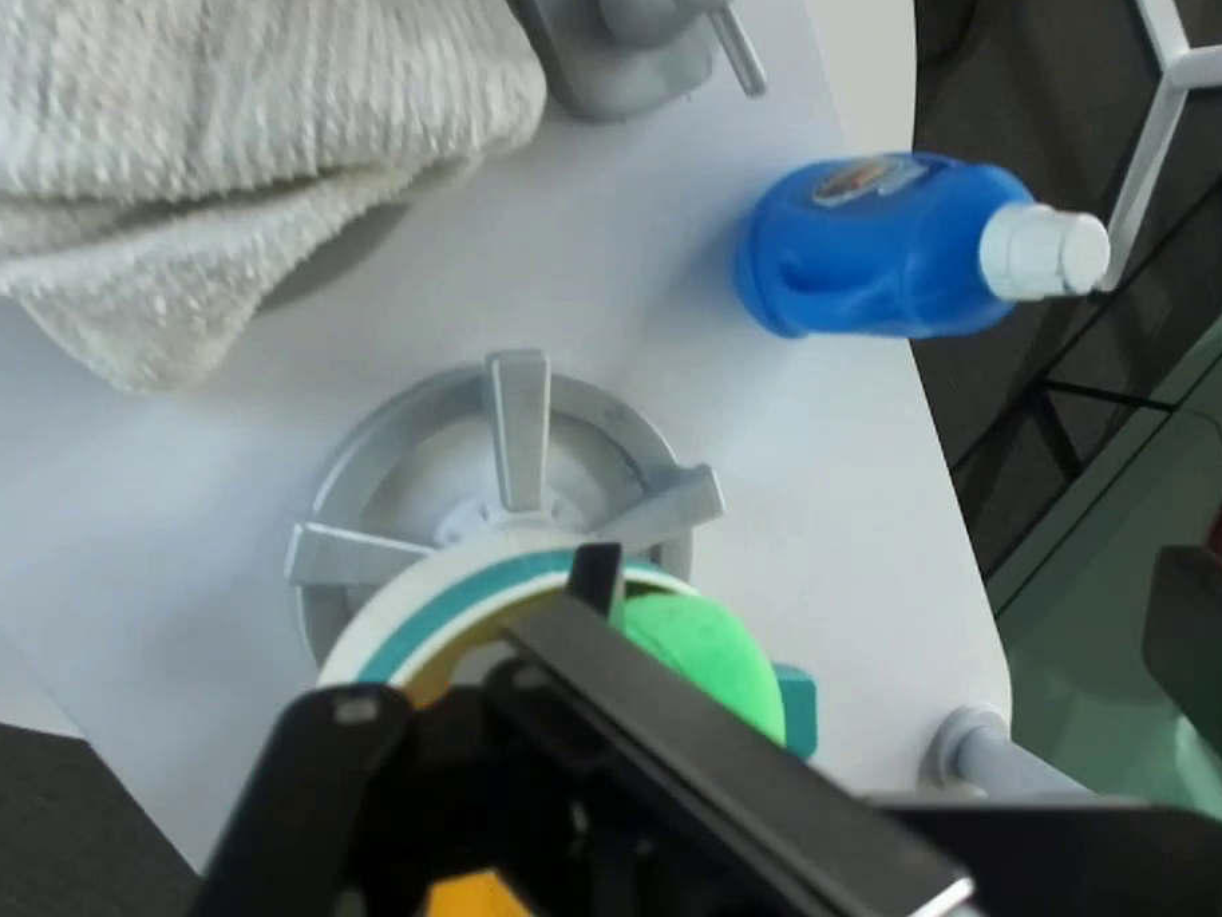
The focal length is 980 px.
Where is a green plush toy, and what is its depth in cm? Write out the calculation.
Location: (680, 627)
Edge pixels: (639, 597), (781, 696)
Apparent size = sqrt((781 - 639)**2 + (696 - 597)**2) = 173 px
Real size ~ 4.5 cm
Depth = focal length * real size / apparent size = 980 * 4.5 / 173 = 25.5 cm
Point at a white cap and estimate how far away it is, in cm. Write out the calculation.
Location: (1043, 245)
Edge pixels: (979, 252), (1110, 252)
Apparent size = 1110 - 979 = 131 px
Real size ~ 3.2 cm
Depth = focal length * real size / apparent size = 980 * 3.2 / 131 = 23.9 cm
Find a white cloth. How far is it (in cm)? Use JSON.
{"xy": [133, 115], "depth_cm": 21.1}
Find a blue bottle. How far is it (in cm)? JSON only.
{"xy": [900, 242], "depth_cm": 26.9}
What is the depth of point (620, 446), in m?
0.325
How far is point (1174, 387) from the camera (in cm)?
185.6
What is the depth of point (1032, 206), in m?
0.256
